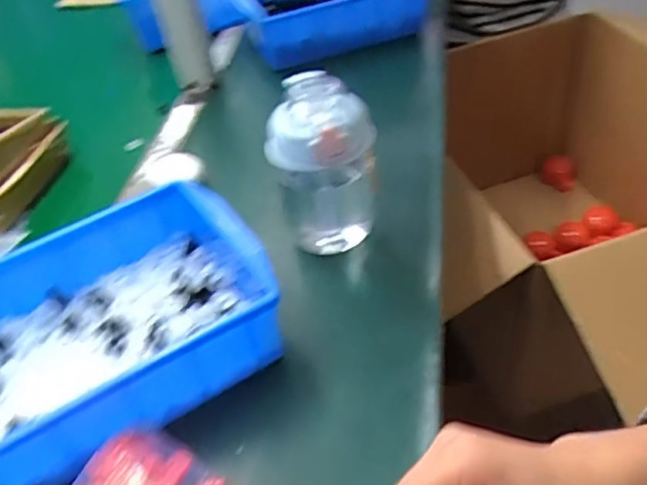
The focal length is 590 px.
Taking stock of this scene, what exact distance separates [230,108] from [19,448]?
0.532m

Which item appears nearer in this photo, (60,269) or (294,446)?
(294,446)

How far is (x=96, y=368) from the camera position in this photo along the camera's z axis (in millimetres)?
450

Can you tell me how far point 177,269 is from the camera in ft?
1.674

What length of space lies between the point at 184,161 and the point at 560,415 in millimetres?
637

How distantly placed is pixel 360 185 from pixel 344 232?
48mm

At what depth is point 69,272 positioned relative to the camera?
1.669ft

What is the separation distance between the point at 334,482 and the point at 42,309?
27.4 cm

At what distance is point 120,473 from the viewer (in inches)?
13.28

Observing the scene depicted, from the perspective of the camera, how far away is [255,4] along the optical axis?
2.611 feet

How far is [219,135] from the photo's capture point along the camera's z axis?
75.2 centimetres

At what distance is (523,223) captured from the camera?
45.82 inches

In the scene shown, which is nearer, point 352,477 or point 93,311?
point 352,477

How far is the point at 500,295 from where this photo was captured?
0.639 m

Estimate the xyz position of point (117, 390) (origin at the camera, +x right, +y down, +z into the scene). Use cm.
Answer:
(-13.2, 9.5, 37.6)

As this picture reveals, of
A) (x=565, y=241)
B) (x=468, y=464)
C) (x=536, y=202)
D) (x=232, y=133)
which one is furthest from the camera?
(x=536, y=202)

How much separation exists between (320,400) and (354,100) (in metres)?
0.239

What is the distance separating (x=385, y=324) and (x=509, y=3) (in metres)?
0.811

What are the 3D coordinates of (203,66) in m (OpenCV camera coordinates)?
(-0.159, -0.233, 0.778)

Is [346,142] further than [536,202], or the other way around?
[536,202]

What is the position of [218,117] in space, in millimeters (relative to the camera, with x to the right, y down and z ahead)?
(-138, -166, 775)

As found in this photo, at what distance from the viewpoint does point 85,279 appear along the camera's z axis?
0.517 m

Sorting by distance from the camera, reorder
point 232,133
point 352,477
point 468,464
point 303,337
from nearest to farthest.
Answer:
point 468,464 < point 352,477 < point 303,337 < point 232,133
